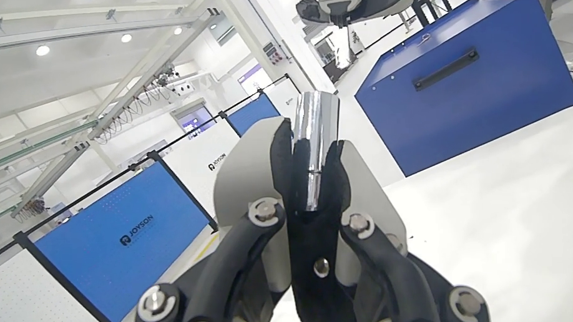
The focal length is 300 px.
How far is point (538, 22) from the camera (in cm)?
55.6
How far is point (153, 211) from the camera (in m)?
3.364
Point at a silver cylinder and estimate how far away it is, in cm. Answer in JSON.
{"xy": [316, 110], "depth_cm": 12.7}
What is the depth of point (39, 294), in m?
2.579
